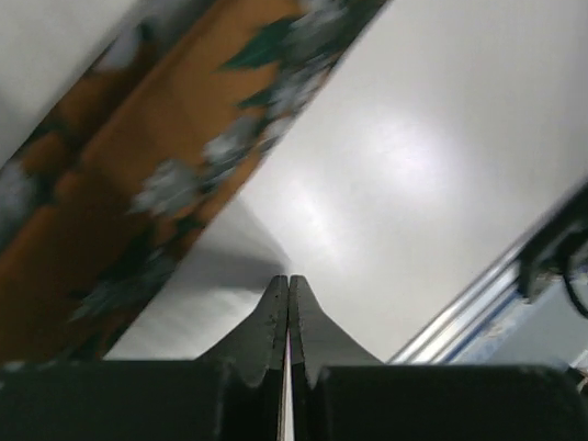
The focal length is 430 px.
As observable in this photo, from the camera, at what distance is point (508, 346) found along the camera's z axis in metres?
0.364

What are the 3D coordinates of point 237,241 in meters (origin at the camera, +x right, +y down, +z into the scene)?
(-0.017, 0.006, 0.129)

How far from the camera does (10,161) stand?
84 millimetres

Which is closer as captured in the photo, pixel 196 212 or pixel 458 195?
pixel 196 212

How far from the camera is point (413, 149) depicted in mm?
154

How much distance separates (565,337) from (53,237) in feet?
1.866

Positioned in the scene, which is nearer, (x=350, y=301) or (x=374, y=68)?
(x=374, y=68)

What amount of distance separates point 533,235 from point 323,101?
0.210 m

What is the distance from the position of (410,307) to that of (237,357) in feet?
0.522

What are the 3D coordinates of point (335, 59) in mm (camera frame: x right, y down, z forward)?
(11, -43, 113)

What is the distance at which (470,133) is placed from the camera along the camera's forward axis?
0.170 m

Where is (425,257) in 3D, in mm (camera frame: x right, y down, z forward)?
(62, 17, 202)

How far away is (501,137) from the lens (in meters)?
0.187

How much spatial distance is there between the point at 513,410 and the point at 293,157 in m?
0.100

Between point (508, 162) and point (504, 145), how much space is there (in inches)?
0.57

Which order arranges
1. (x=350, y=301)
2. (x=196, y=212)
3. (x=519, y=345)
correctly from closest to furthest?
(x=196, y=212), (x=350, y=301), (x=519, y=345)

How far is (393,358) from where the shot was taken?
9.52 inches

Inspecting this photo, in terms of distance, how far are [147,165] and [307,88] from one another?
46 mm

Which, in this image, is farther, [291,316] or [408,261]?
[408,261]

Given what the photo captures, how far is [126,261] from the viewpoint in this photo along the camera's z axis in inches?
4.23

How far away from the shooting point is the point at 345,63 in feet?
0.387

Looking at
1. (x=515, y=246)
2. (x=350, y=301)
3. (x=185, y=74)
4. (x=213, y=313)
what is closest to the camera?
(x=185, y=74)

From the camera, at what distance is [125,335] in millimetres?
124
